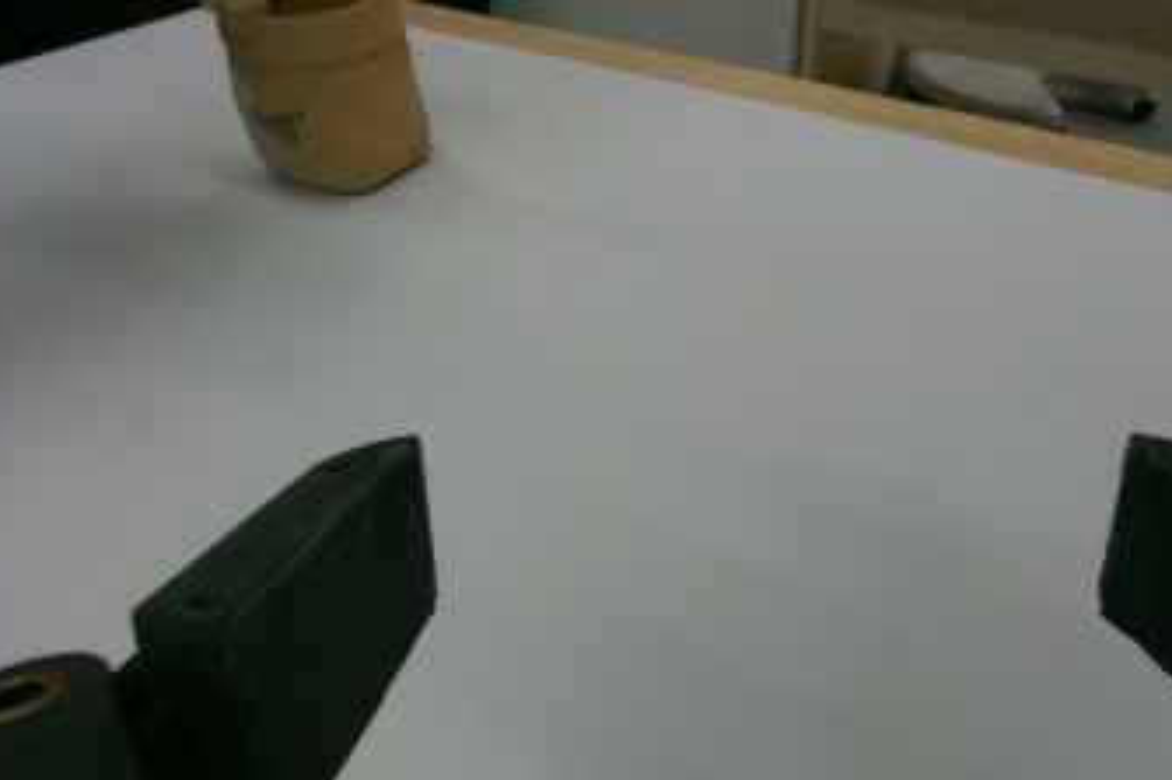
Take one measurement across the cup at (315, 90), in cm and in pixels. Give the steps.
Actual span ≈ 7.7 cm
Opposite edges: (239, 108), (413, 68)
Apparent span = sqrt((413 - 239)^2 + (108 - 68)^2) = 179 px
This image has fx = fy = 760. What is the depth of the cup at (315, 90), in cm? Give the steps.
Depth = focal length * actual span / apparent span = 760 * 7.7 / 179 = 32.7 cm
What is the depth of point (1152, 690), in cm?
17.6
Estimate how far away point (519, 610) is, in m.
0.192
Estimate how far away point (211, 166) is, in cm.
37.1
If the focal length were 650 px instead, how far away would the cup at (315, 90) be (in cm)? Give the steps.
Depth = focal length * actual span / apparent span = 650 * 7.7 / 179 = 28.0 cm
